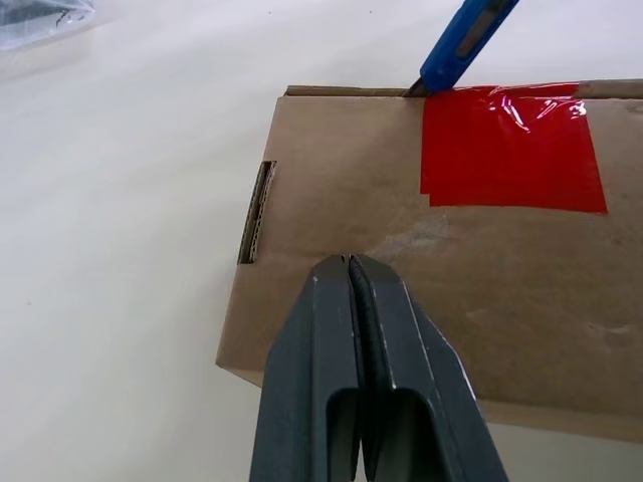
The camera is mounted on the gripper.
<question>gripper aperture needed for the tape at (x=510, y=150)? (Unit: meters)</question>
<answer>roughly 0.05 meters</answer>
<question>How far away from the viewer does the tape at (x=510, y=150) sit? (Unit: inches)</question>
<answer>roughly 4 inches</answer>
